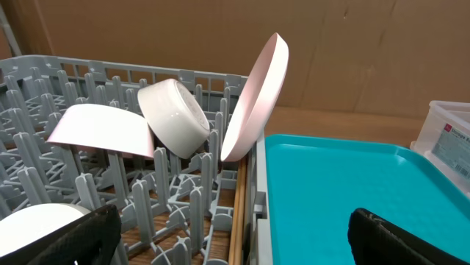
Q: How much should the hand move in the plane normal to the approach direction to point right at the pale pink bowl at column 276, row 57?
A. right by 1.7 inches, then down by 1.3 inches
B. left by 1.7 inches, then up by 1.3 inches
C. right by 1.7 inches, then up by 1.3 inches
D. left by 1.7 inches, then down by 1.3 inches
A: C.
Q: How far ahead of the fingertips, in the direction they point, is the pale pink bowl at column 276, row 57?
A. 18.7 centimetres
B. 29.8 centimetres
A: A.
